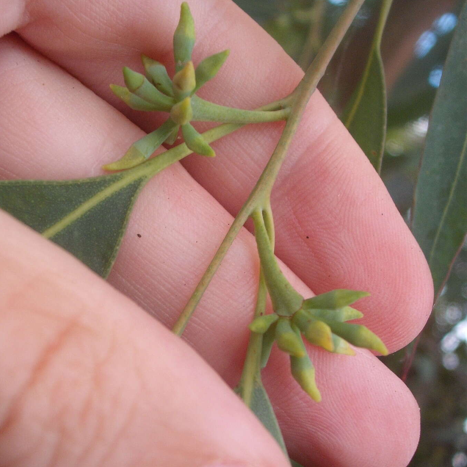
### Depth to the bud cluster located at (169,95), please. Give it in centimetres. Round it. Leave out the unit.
11

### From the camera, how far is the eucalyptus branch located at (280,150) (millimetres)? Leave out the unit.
114

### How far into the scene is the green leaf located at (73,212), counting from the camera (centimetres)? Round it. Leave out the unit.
11

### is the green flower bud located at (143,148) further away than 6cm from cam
yes

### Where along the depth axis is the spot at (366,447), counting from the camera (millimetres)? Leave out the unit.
127

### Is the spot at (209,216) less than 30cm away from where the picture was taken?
yes

